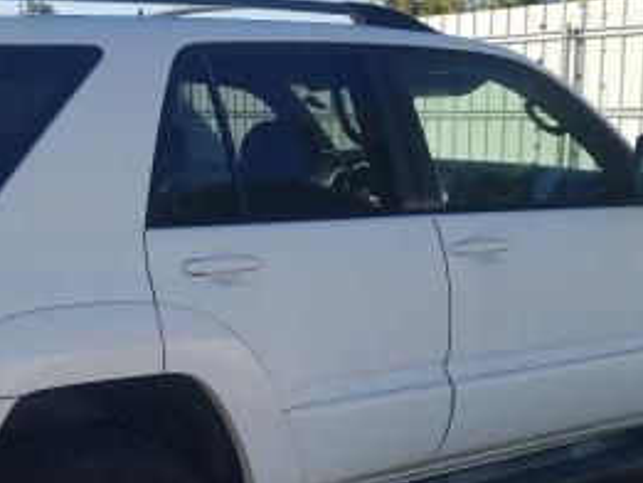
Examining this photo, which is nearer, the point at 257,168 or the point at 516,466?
the point at 257,168

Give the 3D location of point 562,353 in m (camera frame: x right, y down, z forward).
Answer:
(0.81, 0.38, 4.29)

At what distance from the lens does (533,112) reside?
180 inches

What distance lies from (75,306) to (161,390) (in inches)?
16.6

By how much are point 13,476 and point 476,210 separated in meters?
1.79

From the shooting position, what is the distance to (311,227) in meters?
3.57

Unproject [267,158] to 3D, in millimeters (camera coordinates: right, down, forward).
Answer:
(-159, -235, 3572)

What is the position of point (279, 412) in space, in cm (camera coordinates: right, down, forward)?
(-12, 48, 344)

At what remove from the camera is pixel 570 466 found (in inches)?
174

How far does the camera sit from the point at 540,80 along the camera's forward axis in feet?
14.8

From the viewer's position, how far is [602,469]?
176 inches

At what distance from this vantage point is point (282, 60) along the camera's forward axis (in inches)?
148

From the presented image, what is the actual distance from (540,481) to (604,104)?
12364 millimetres

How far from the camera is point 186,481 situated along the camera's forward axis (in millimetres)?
3256

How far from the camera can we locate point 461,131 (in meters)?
4.79

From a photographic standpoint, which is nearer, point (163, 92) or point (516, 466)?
point (163, 92)

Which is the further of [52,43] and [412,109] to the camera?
[412,109]

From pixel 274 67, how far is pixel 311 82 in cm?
16

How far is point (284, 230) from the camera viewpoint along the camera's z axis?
11.5ft

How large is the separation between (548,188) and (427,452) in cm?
106

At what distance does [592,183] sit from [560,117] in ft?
0.86
